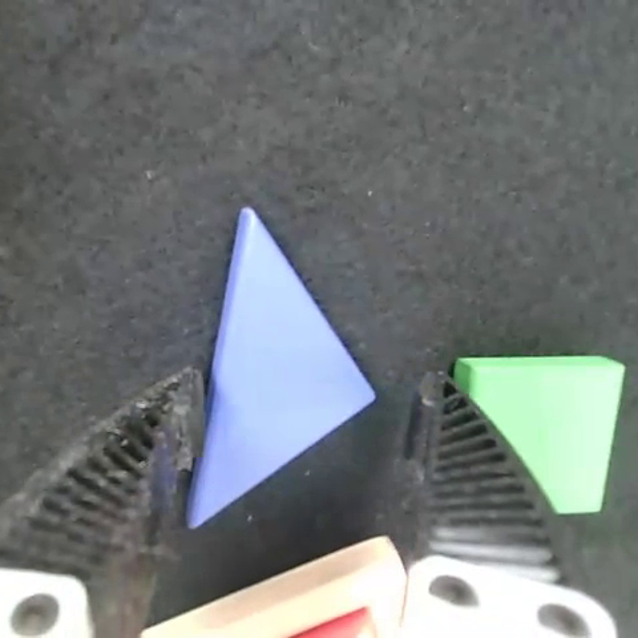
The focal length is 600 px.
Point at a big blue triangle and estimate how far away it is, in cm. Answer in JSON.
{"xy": [286, 384], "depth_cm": 13.1}
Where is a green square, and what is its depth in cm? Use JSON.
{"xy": [552, 406], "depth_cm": 13.3}
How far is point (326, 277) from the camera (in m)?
0.131
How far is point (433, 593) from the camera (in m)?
0.075
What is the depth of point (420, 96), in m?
0.127
